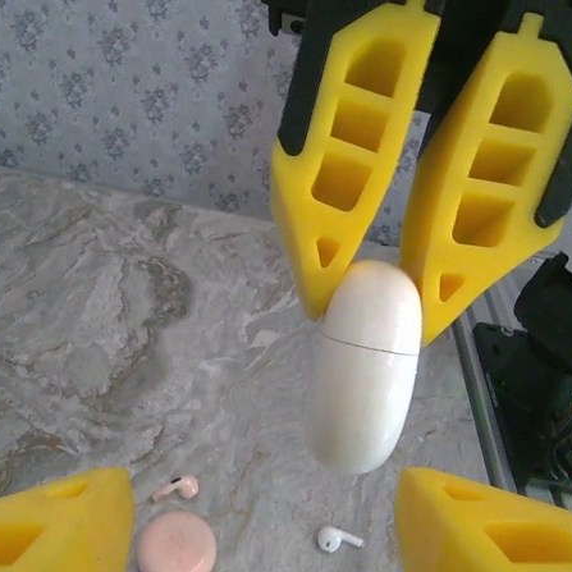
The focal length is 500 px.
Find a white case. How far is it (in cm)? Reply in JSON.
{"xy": [365, 365], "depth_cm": 9.5}
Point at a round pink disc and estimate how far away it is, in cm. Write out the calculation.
Location: (177, 554)
Endpoints: (137, 551), (216, 551)
Apparent size = 216 - 137 = 79 px
True size ~ 4.9 cm
Depth = focal length * true size / apparent size = 500 * 4.9 / 79 = 31.0 cm
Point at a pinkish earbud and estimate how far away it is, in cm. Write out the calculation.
Location: (177, 486)
Endpoints: (161, 489), (198, 486)
Apparent size = sqrt((198 - 161)**2 + (489 - 486)**2) = 37 px
True size ~ 2.6 cm
Depth = focal length * true size / apparent size = 500 * 2.6 / 37 = 35.1 cm
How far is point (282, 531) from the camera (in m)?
0.350
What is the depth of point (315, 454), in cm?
10.6
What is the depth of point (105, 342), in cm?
46.4
